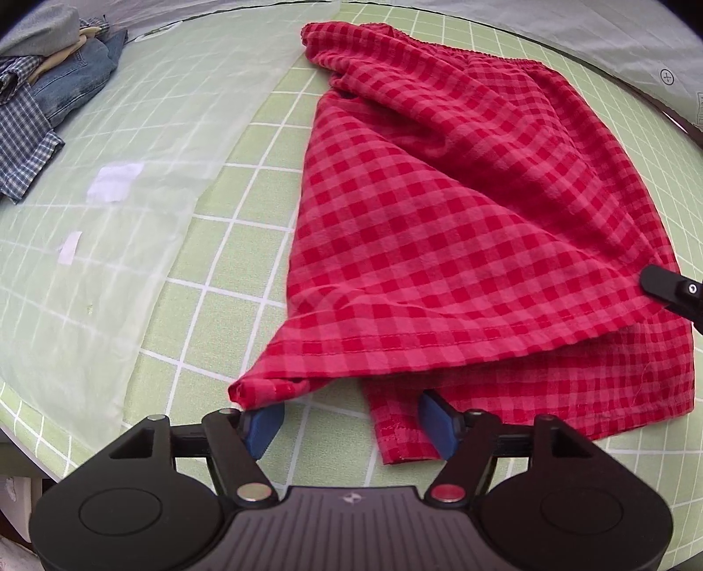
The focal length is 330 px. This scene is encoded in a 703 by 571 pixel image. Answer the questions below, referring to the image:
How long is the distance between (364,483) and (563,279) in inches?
5.91

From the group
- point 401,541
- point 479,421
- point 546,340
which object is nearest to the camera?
point 401,541

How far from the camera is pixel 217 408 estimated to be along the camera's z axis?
0.161 m

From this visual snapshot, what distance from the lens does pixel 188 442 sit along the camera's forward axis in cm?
8.1

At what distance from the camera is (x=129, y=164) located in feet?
0.695

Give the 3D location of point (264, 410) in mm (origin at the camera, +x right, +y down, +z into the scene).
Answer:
(-32, 33, 113)

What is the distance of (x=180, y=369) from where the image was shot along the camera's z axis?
16.7cm

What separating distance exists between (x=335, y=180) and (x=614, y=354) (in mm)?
201

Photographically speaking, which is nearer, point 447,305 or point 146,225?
point 447,305

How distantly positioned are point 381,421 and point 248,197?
16.0 centimetres

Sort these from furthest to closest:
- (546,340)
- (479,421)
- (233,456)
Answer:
(546,340), (479,421), (233,456)

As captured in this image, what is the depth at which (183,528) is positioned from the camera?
4.6 centimetres

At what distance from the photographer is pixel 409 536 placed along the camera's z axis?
0.157 feet

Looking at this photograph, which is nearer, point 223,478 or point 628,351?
point 223,478

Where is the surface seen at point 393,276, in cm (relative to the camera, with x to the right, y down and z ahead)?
(2.1, -2.1, 16.5)

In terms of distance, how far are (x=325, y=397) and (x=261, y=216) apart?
4.61 inches

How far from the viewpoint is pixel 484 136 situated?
15.8 cm

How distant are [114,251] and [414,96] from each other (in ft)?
0.758

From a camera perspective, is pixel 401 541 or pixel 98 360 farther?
pixel 98 360

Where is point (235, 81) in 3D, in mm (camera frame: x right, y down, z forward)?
(-113, -231, 243)

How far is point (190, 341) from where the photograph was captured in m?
0.171

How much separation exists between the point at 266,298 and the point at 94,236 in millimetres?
162

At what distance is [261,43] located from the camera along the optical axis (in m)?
0.269
